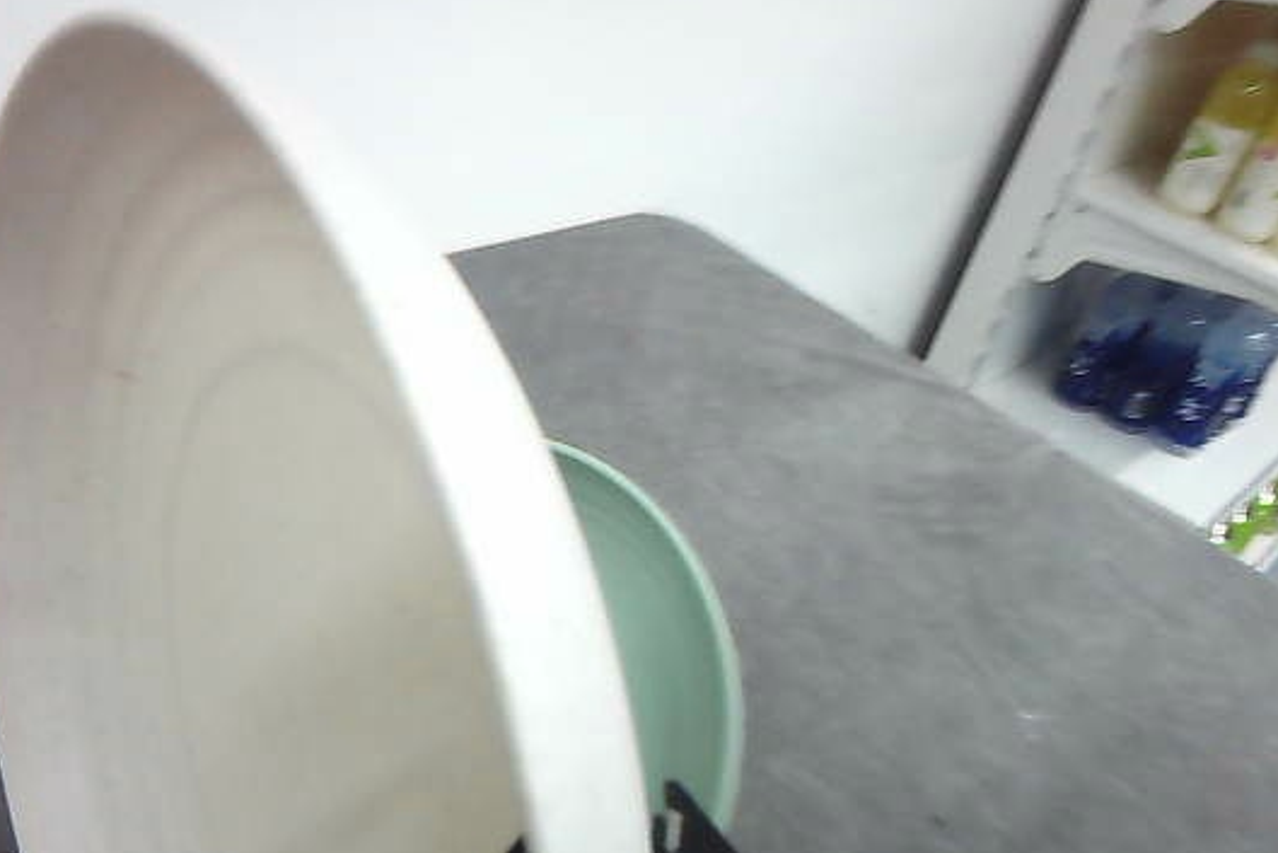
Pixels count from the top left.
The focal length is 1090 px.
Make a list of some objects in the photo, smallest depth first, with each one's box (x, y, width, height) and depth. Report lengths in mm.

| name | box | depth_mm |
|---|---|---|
| light green plate | [551, 442, 193, 384] | 358 |
| blue bottle | [1053, 273, 119, 135] | 1486 |

